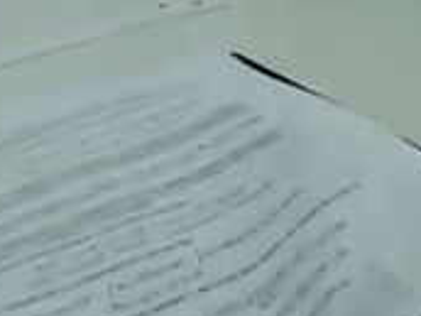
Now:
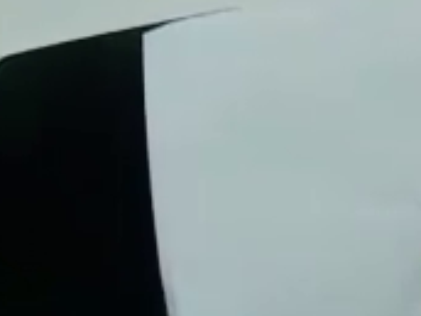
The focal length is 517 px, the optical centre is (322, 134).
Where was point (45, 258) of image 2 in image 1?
out of view
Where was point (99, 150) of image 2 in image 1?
out of view
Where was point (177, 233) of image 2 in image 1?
out of view
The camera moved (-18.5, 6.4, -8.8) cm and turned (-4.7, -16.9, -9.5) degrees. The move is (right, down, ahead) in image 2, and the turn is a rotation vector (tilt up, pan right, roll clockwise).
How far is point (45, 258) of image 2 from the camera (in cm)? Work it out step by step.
Same point in image 1: out of view, so can't triangulate
Depth by eye ≈ 15.8 cm
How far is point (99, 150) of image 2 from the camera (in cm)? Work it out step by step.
Same point in image 1: out of view, so can't triangulate
Depth by eye ≈ 21.2 cm
